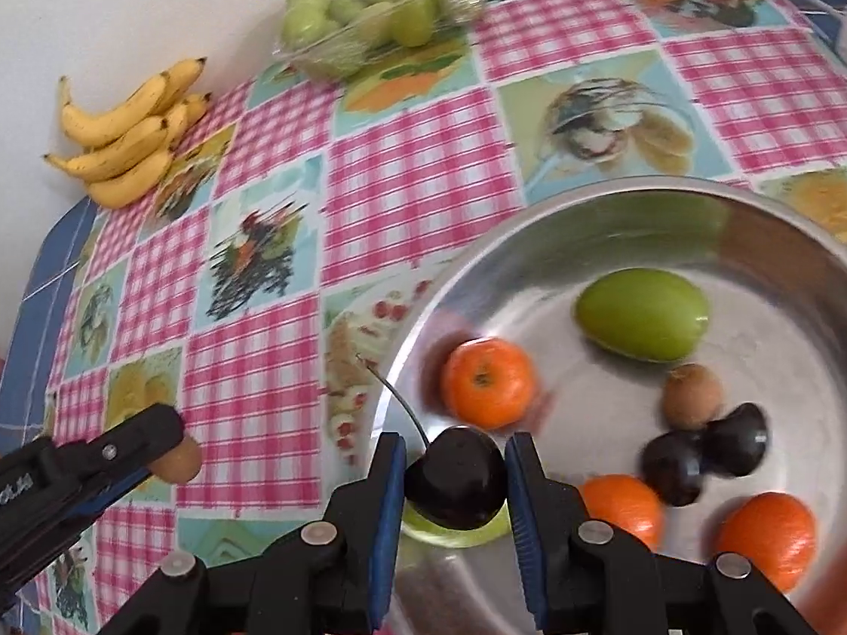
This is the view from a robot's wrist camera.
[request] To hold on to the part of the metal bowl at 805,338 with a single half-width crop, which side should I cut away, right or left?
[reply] Left.
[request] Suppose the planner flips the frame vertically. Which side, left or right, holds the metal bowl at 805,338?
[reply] Right.
